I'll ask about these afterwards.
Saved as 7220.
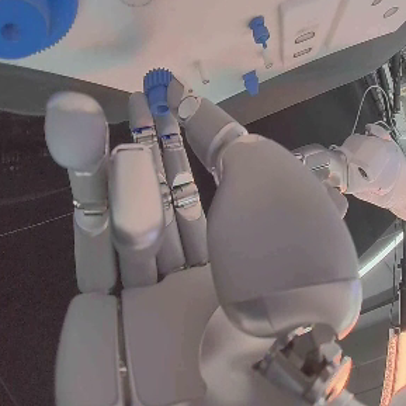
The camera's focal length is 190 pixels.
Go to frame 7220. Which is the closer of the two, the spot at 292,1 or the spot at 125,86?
The spot at 292,1, I think.

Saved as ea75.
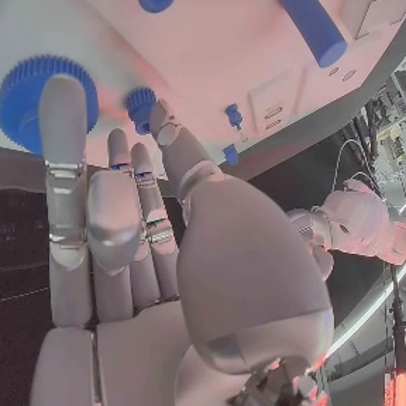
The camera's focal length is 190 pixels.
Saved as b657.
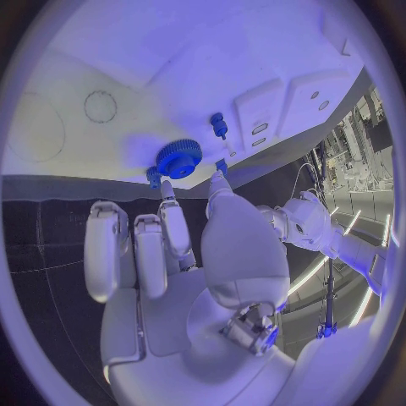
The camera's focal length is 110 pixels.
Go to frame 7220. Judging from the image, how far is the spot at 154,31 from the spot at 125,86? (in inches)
2.9 in

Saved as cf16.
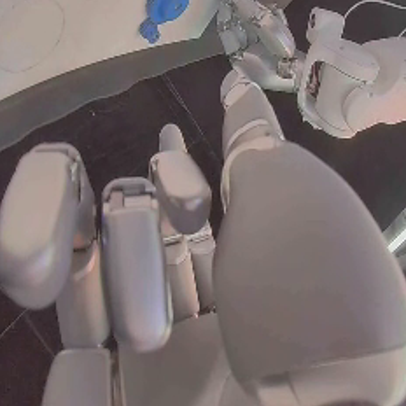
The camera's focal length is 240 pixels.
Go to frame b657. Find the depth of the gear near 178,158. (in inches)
Approximately 5.1 in.

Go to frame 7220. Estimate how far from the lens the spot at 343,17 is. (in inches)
Looks like 4.5 in.

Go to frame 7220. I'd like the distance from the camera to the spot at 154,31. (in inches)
That's 4.3 in.

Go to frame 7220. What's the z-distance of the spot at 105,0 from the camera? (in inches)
Roughly 2.8 in.

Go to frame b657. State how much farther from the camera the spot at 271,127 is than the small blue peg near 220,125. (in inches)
About 1.3 in.

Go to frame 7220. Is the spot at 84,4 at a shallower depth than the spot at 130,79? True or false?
true

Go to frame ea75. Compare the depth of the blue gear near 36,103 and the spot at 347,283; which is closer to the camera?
The blue gear near 36,103, I think.

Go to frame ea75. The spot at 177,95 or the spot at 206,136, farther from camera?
The spot at 206,136 is further away.

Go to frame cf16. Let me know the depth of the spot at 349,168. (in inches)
About 39.0 in from the camera.

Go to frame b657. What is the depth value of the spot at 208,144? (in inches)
The depth is 5.9 in.

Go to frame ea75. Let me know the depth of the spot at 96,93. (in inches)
The camera is 3.8 in from the spot at 96,93.

